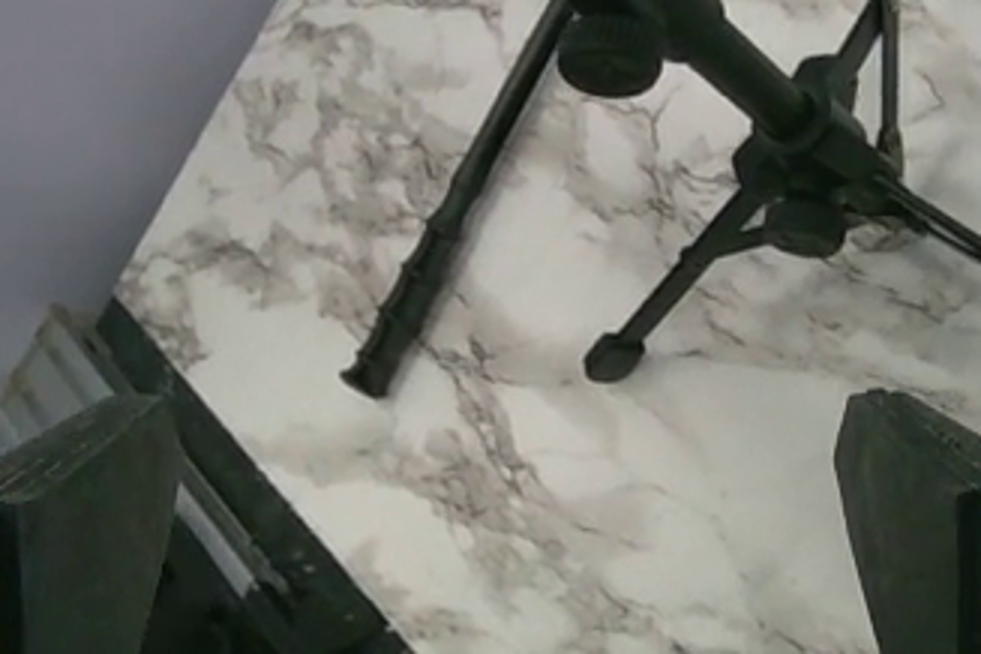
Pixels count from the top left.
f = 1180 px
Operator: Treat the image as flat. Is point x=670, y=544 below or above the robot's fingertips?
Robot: In the image, point x=670, y=544 is below the robot's fingertips.
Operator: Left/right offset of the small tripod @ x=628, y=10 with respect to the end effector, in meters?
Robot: Something like 0.022 meters right.
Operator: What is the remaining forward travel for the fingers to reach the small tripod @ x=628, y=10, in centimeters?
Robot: Approx. 11.1 centimeters.
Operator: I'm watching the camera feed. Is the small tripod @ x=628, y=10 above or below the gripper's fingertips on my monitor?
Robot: In the frame, the small tripod @ x=628, y=10 is above the gripper's fingertips.
